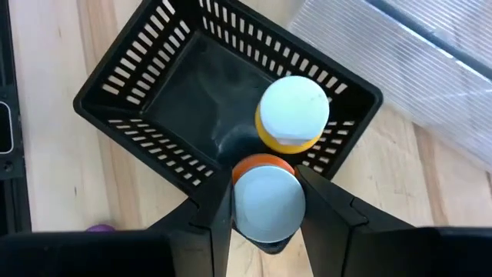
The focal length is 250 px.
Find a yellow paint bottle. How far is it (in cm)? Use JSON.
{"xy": [293, 114], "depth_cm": 9.4}
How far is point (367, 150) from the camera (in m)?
0.192
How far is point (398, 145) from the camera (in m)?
0.191
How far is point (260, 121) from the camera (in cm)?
9.9
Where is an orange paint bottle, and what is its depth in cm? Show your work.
Position in the image: (264, 198)
Edges: (267, 154), (270, 242)
Size in the image = √((270 − 267)² + (242 − 154)²) = 88 px
Real size ≈ 3.3 cm
Depth = focal length × real size / size in the image = 250 × 3.3 / 88 = 9.4 cm
